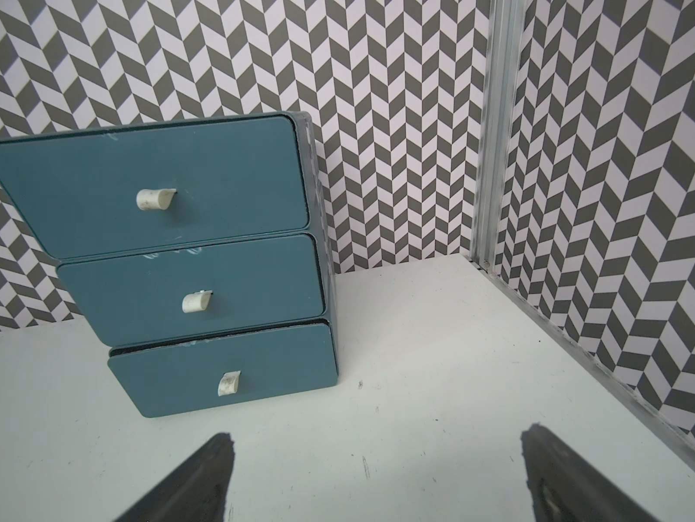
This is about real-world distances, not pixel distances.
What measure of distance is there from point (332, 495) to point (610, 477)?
7.78 inches

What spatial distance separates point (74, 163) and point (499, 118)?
0.48 metres

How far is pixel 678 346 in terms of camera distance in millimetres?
249

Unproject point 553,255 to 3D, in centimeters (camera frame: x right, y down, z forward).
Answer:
(27.2, -0.7, 37.8)

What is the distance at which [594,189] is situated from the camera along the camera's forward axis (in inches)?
12.34

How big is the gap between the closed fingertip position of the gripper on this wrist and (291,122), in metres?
0.17

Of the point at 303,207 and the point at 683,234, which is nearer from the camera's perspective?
the point at 303,207

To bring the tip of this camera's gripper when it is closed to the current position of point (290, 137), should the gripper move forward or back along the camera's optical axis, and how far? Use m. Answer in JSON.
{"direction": "forward", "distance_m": 0.093}

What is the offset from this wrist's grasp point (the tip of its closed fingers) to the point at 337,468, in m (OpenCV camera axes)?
(-0.015, 0.094, 0.126)

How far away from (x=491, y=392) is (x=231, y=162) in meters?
0.28

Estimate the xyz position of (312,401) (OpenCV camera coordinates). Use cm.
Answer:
(-3.2, 12.4, 27.2)

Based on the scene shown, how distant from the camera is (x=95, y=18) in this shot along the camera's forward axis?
34.0cm

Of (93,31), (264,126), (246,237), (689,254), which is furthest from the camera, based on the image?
(93,31)

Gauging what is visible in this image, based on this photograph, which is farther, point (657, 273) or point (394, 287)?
point (394, 287)

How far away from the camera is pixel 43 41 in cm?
34.1

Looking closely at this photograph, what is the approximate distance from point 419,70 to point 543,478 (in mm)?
454

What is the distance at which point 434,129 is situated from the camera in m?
0.45

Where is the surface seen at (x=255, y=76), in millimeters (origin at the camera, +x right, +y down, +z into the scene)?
(-117, -220, 383)

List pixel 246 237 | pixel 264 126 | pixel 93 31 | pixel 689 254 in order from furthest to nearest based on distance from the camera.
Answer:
pixel 93 31
pixel 689 254
pixel 246 237
pixel 264 126

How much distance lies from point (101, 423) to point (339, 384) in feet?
0.74

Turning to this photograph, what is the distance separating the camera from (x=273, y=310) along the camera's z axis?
23.2cm

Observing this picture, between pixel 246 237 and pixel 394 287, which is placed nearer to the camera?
pixel 246 237

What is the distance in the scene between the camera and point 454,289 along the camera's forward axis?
1.400ft

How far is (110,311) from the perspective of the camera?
215 mm

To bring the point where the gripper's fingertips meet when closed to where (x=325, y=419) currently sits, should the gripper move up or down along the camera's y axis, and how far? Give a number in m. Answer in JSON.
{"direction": "down", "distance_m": 0.078}

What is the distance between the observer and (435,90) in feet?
1.40

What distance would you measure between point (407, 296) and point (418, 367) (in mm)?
139
